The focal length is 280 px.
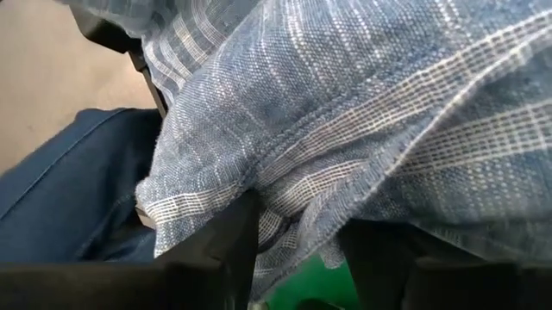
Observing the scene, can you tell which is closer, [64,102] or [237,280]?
[237,280]

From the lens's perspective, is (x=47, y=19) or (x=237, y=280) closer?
(x=237, y=280)

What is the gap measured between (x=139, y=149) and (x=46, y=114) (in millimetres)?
1170

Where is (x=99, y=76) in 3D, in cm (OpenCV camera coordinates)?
(-75.4, -34.3, 118.6)

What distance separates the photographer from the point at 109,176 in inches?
18.44

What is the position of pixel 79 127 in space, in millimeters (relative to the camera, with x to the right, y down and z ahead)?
(-331, -49, 468)

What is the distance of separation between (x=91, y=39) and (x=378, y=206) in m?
0.26

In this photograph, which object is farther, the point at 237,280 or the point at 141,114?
the point at 141,114

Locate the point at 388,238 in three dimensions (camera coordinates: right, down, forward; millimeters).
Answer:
(29, 21, 70)

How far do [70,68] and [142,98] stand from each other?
44.5cm

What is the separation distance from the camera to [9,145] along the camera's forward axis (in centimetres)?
137.2

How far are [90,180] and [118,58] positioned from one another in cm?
89.4

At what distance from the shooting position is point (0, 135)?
4.557 ft

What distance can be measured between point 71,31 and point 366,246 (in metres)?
1.60

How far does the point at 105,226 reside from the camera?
48.8 cm

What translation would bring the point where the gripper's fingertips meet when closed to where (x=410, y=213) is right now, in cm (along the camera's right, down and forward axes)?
(2.6, -0.3, -3.4)

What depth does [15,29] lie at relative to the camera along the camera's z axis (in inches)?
52.58

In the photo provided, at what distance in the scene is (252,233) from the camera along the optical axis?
81 millimetres

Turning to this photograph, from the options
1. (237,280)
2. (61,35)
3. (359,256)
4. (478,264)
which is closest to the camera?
(478,264)

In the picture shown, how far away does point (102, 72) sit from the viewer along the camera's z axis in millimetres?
1182

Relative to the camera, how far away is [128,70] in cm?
113.0

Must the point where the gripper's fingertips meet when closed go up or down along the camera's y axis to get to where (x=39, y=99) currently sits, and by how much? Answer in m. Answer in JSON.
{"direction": "up", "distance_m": 0.286}

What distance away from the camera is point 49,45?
1276 millimetres

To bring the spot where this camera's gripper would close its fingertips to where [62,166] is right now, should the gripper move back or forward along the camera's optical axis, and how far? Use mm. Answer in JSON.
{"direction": "forward", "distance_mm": 341}

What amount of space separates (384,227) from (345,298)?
183mm

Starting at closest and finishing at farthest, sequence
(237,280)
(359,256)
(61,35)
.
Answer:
1. (237,280)
2. (359,256)
3. (61,35)

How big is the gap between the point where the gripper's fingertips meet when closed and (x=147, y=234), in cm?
47.6
